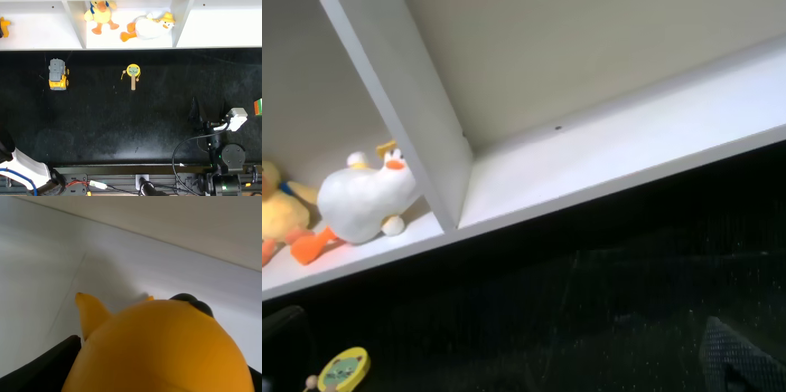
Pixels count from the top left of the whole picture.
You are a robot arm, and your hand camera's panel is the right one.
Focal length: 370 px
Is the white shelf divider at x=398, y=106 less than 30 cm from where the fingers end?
yes
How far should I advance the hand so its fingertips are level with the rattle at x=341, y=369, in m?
0.155 m
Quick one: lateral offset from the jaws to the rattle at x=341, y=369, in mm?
140 mm left
